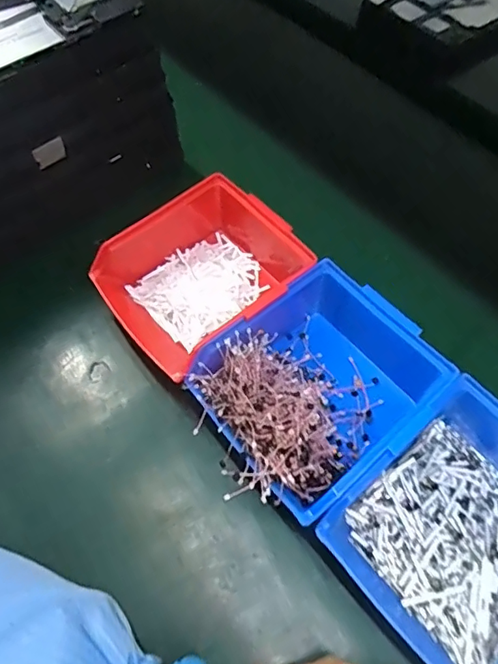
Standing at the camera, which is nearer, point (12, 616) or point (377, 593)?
point (12, 616)

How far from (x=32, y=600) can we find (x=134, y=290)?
225mm

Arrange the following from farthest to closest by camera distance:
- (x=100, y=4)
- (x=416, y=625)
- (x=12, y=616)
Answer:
(x=100, y=4) > (x=416, y=625) > (x=12, y=616)

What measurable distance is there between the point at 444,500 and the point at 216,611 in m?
0.16

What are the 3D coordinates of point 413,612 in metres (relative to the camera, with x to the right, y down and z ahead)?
(0.094, 0.159, 0.310)

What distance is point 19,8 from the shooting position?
0.34 m

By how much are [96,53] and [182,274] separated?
6.99 inches

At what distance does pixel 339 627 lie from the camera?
0.33 meters

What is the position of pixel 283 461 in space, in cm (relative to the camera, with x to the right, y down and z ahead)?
(2.0, 7.5, 31.0)

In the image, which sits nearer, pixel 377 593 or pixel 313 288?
pixel 377 593

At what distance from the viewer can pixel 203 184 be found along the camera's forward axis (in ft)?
1.31

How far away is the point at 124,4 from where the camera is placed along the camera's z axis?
0.34 meters

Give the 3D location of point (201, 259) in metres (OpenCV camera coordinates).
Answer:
(-0.041, -0.063, 0.434)

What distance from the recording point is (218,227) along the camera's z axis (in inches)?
17.99

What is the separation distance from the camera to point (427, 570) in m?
0.32

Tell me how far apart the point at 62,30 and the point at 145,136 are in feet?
0.39

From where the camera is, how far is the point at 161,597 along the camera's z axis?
1.074ft

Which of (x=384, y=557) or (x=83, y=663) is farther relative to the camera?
(x=384, y=557)

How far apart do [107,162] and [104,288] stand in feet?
0.37

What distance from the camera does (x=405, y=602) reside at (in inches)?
12.27

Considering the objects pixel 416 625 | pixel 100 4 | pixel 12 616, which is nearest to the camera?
pixel 12 616

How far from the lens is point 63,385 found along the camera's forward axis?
0.39m

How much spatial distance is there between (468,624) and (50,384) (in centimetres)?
31.5
